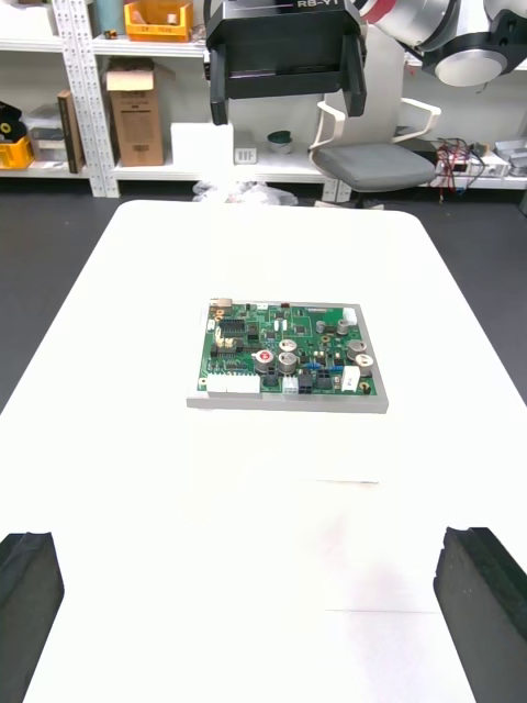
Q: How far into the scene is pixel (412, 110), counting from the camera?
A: Approximately 264.6 centimetres
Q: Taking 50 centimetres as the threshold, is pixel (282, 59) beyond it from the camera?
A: No
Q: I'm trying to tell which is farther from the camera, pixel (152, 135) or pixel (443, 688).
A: Pixel (152, 135)
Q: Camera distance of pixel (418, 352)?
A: Approximately 69.4 centimetres
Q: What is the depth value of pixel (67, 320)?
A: Approximately 70.9 centimetres
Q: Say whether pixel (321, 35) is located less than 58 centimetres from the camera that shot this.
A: Yes
